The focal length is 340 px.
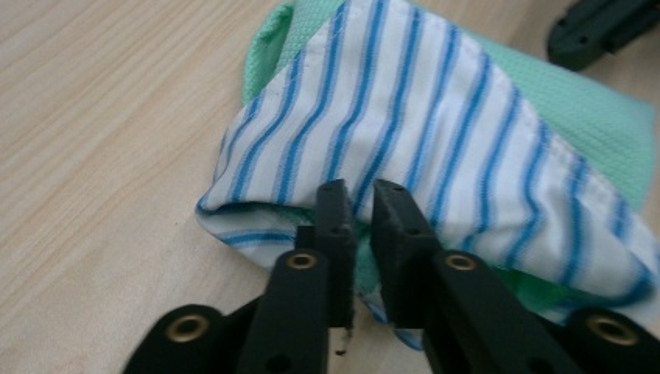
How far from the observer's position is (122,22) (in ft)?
0.55

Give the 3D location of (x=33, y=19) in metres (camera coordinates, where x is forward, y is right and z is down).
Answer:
(0.166, -0.147, -0.083)

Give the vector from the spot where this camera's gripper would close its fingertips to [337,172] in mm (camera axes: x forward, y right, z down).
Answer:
(-13, -8, -12)

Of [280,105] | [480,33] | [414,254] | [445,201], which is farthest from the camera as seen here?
[480,33]

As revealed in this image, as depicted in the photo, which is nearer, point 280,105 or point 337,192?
point 337,192

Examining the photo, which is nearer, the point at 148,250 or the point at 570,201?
the point at 570,201

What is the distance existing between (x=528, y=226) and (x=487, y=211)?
0.035ft

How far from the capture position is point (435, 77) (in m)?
0.10

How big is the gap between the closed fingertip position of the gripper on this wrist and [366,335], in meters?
0.05

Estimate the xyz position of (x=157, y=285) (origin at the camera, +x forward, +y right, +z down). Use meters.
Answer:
(0.125, -0.064, 0.037)

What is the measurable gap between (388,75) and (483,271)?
0.08 meters

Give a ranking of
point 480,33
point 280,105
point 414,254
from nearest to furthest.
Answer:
point 414,254
point 280,105
point 480,33

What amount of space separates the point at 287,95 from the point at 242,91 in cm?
5.0

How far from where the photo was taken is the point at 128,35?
0.17m

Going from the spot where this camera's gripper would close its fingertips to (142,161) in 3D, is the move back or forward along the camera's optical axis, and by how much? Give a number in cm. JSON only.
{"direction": "forward", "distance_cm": 2.8}

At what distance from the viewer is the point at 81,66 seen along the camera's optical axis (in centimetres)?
15.8

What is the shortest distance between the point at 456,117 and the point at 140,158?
0.12 m

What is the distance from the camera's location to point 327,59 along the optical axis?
0.364 feet

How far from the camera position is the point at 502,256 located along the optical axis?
0.09 meters

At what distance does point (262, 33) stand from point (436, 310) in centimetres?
13.3

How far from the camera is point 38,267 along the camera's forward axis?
0.12m

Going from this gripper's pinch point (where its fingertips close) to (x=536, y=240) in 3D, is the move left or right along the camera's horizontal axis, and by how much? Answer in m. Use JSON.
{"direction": "right", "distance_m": 0.044}

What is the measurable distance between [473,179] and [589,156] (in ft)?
0.19

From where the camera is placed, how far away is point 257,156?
0.342 ft

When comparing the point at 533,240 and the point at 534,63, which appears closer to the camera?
the point at 533,240

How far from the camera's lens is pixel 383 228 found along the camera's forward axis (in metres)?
0.09

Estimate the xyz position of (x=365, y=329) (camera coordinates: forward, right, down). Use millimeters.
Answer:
(123, 13, 52)
